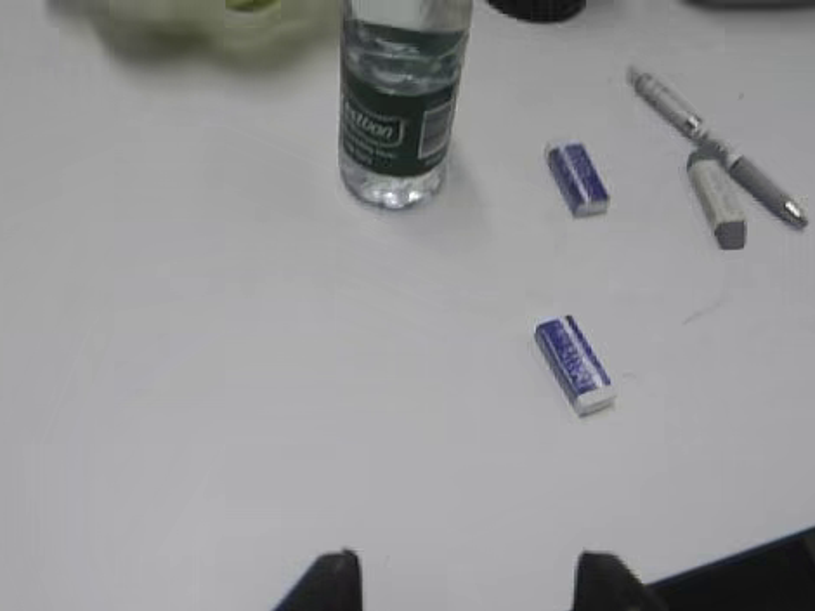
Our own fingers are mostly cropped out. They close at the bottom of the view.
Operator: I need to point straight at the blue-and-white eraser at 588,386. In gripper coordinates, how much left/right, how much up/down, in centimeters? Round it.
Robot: 6 centimeters to the right, 7 centimeters down
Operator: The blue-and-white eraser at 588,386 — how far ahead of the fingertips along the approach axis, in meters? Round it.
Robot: 0.28 meters
